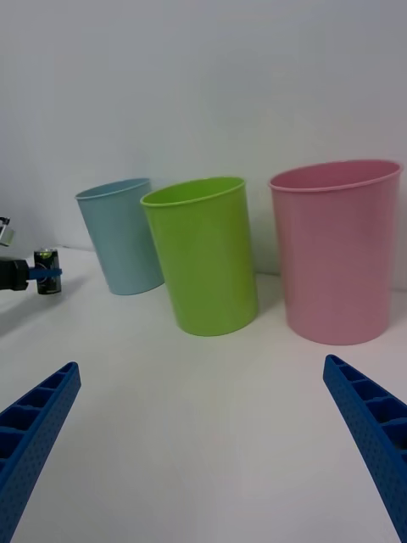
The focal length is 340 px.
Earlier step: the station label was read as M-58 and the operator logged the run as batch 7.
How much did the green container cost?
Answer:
Can't tell from the photo
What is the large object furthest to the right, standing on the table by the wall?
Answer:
A pink bin
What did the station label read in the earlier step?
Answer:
M-58
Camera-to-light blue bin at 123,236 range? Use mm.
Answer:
654
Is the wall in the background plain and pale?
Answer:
Yes, it is
